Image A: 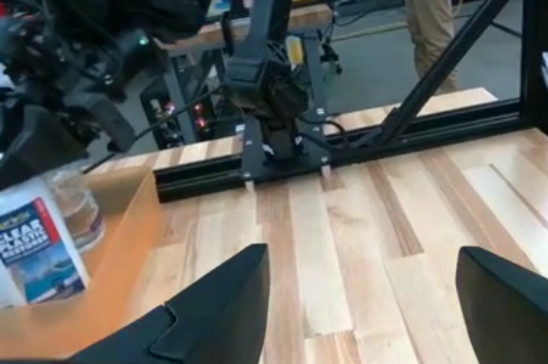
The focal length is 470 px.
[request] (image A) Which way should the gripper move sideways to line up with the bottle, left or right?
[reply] left
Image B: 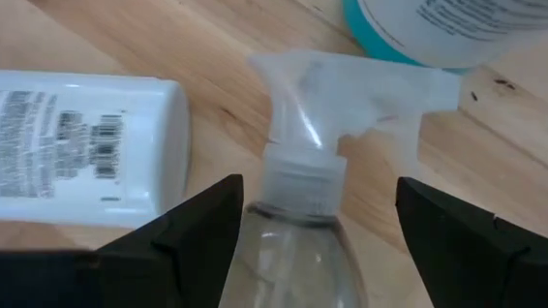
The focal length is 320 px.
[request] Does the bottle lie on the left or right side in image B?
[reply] left
